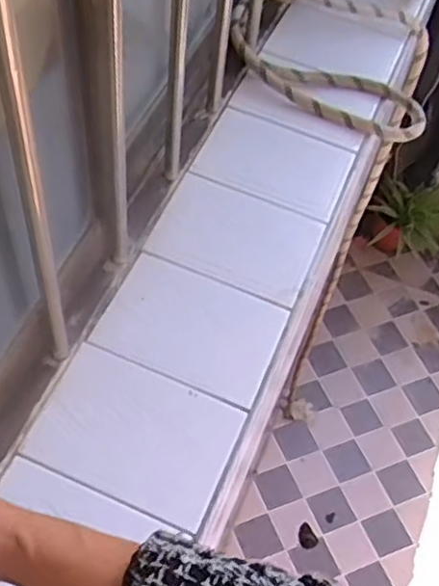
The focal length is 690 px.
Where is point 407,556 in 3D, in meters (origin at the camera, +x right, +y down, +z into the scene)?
(0.450, 0.629, 1.615)

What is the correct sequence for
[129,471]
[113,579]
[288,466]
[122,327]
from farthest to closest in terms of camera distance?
[288,466] → [122,327] → [129,471] → [113,579]

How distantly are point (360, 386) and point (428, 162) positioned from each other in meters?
0.623

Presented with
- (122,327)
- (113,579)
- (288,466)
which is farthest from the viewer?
(288,466)

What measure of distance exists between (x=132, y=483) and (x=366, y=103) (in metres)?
0.621

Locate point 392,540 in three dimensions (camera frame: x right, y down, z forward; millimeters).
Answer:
(420, 600, 1644)

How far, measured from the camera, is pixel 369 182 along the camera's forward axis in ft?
4.276

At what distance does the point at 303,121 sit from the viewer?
903 mm

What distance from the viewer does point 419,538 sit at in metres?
1.639

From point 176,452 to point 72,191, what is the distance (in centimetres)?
27.4

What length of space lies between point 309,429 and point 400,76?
3.096 ft

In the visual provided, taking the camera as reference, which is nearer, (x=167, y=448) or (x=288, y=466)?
(x=167, y=448)

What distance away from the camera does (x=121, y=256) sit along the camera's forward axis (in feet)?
2.487

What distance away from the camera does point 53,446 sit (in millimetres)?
630

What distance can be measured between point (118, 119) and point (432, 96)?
132.0 centimetres

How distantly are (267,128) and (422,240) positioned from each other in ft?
4.255

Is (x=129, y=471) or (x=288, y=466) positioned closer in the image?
(x=129, y=471)

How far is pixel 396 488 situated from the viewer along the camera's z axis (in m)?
1.735

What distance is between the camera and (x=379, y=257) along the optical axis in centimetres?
213.3

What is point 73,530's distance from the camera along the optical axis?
366mm

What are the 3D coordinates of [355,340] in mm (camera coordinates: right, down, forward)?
(392, 140, 2001)

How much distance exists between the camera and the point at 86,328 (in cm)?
71.0

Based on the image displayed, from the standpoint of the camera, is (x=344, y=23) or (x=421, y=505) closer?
(x=344, y=23)
